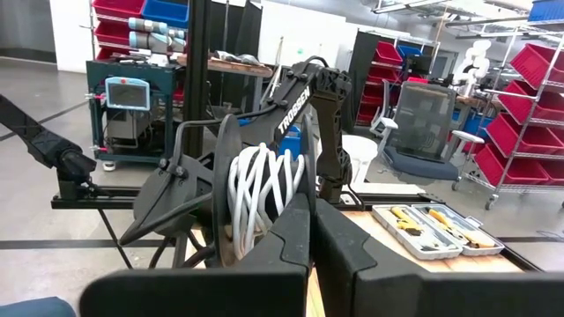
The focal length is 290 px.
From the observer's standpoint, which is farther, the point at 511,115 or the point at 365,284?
the point at 511,115

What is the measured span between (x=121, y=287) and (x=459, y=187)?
3.863m

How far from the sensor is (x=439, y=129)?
2.527 meters

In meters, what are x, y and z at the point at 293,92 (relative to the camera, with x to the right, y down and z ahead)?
(0.016, -0.102, 0.429)

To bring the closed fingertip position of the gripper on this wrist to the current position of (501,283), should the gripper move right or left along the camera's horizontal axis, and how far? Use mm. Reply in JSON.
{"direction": "right", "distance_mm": 16}

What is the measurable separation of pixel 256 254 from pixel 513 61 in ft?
12.053

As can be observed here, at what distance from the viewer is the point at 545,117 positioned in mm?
2622

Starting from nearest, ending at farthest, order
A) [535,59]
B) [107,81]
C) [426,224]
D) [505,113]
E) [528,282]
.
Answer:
1. [528,282]
2. [426,224]
3. [107,81]
4. [535,59]
5. [505,113]

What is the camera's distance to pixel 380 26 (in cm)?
533.2

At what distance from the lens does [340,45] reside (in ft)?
16.403

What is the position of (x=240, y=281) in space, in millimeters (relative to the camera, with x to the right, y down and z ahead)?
(-5, 14, 34)

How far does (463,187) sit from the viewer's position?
3.269 meters

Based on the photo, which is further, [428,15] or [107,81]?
[428,15]

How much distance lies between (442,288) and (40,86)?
5.845 metres

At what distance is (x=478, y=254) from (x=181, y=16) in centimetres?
378.1

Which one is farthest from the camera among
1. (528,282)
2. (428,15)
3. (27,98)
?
(428,15)

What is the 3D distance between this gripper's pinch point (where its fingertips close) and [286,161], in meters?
0.029

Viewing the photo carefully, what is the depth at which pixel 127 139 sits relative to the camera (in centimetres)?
246.0

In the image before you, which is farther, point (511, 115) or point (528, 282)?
point (511, 115)

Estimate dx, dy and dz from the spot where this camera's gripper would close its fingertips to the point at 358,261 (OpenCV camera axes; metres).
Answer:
(0.005, 0.003, -0.049)

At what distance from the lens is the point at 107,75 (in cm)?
207.6

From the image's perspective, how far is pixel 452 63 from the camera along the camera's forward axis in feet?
16.766

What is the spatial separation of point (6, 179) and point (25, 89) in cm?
294.1

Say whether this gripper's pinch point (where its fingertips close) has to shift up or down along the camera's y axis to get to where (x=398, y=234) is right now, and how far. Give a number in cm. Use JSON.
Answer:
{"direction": "down", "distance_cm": 15.7}

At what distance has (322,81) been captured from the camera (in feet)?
1.561

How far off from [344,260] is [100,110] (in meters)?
2.593

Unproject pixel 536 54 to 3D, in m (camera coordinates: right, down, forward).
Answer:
(2.289, -0.960, 2.559)
